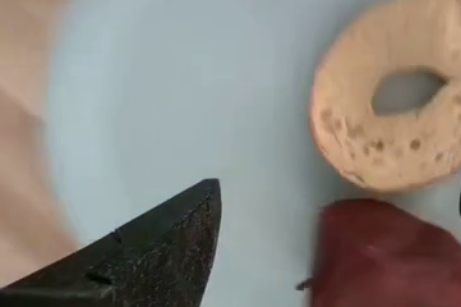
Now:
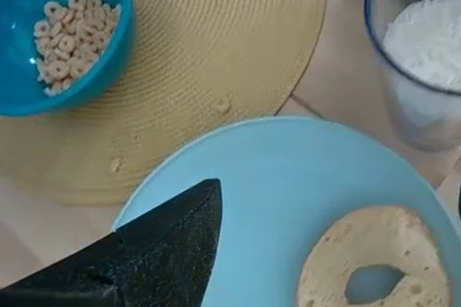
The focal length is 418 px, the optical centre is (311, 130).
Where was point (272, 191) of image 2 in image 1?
out of view
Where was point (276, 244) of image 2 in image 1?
[280, 44]
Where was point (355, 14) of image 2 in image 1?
out of view
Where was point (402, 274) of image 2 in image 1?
[445, 80]
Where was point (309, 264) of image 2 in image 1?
[326, 65]
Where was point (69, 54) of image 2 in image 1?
out of view
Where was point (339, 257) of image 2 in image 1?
[365, 58]
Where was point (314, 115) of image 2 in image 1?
out of view
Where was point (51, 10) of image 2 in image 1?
out of view
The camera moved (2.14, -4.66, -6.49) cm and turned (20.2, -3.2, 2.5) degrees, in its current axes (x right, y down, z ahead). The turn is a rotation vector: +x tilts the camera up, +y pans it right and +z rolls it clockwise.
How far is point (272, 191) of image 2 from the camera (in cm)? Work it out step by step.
In image 1: out of view, so can't triangulate
Depth: about 31.7 cm
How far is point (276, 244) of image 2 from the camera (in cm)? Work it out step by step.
In image 1: (280, 44)
Lens distortion: small
Corrected for the turn = (280, 44) rotated by (-20.2, 3.2, -2.5) degrees = (303, 194)
Parallax in y = 194 - 244 = -50 px
Pixels from centre = 194 - 130 = 64 px
Depth = (focal length * move down - pixels from centre * move ahead) / parallax = (418 * (-4.66) - 64 * (-6.49)) / (-50) = (-1947.88 - (-415.36)) / (-50) = -1532.52 / (-50) = 30.7 cm
